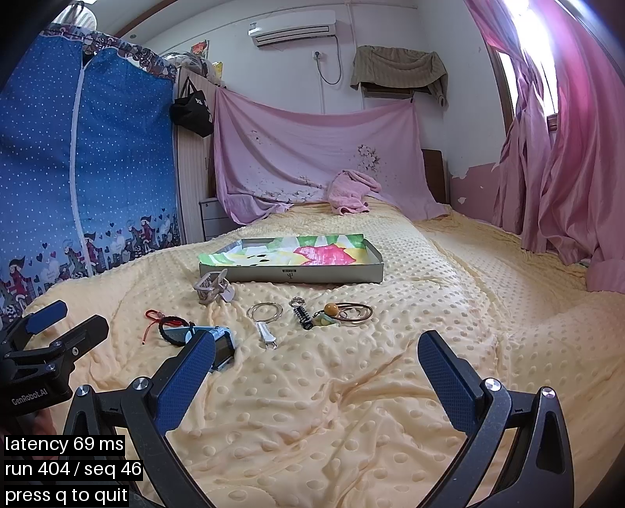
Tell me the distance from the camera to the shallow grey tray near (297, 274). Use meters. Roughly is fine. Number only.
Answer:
0.4
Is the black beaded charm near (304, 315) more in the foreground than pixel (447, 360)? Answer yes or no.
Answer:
No
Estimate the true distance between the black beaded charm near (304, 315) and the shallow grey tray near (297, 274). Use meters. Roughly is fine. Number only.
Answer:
0.1
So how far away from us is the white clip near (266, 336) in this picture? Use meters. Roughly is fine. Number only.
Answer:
0.3
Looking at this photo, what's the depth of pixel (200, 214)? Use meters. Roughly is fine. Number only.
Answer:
1.6
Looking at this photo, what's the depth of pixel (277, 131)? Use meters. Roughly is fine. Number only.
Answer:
1.7
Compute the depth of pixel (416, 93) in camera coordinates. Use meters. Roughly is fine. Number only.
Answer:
1.5
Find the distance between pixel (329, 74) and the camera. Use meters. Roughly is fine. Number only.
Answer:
1.6
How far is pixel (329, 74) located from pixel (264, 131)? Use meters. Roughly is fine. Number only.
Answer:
0.8
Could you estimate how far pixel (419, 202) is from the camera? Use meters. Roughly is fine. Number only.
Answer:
1.6
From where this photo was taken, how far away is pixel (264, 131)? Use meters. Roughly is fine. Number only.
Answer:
1.7
